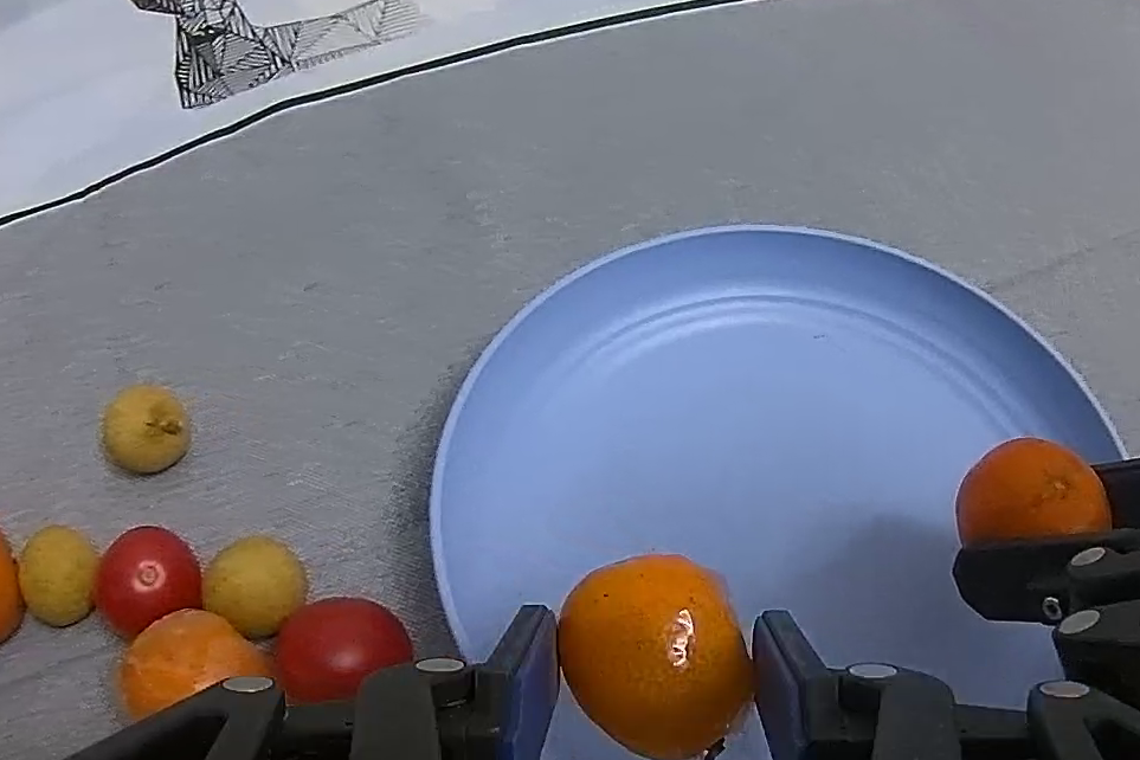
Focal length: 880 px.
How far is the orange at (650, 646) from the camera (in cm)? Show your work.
Actual size ≈ 3.7 cm
Opposite edges: (622, 562), (688, 759)
Size in the image = √((688 - 622)² + (759 - 562)²) = 208 px
Depth = focal length · actual size / size in the image = 880 · 3.7 / 208 = 15.7 cm
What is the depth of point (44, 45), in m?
0.35
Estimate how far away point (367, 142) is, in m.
0.33
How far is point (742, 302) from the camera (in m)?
0.28
